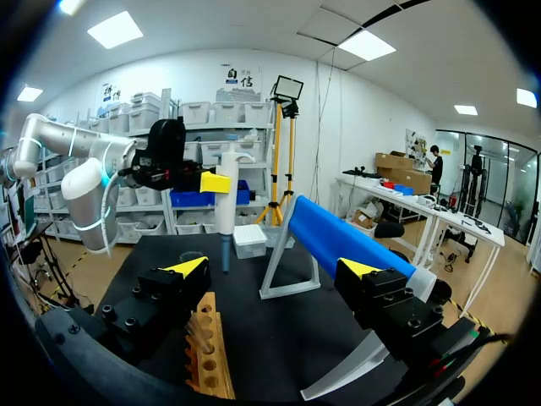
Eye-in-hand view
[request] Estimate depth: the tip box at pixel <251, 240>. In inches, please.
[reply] 22.6 in
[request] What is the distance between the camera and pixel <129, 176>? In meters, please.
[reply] 0.235 m
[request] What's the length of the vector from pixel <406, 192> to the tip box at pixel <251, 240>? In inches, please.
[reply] 72.3 in
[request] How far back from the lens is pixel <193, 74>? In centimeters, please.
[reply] 178.8 cm
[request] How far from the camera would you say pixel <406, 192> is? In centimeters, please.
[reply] 157.3 cm
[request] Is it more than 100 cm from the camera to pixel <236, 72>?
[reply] yes
